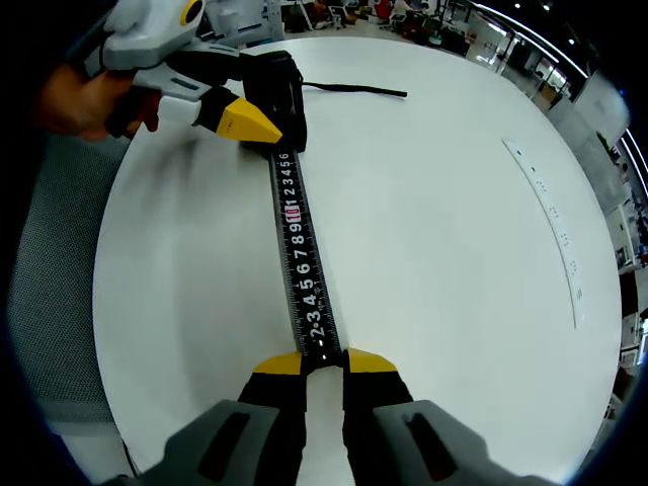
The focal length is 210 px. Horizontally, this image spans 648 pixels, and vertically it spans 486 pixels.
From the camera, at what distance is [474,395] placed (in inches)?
4.22

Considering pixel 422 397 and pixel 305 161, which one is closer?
pixel 422 397

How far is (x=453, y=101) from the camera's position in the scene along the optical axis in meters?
0.230

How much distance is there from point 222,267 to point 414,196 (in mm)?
159

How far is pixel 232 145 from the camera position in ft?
0.596

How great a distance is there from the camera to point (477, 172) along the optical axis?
0.177 m

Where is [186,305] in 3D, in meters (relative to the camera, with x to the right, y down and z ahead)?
(-0.105, 0.041, 0.130)

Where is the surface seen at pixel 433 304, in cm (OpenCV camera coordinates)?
(7.4, 3.8, 13.3)

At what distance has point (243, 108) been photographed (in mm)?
117

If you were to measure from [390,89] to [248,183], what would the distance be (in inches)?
9.21

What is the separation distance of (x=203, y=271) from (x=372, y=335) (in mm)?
127

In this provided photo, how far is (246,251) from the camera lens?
0.145m

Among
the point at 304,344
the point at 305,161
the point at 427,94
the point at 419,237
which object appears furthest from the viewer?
the point at 427,94

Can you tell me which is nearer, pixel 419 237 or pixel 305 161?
pixel 419 237

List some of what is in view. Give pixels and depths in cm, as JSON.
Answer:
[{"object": "blade", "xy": [300, 253], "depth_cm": 12.5}]

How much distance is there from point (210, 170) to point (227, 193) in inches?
1.59

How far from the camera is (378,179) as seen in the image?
0.167 metres

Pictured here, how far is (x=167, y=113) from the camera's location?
0.307 ft
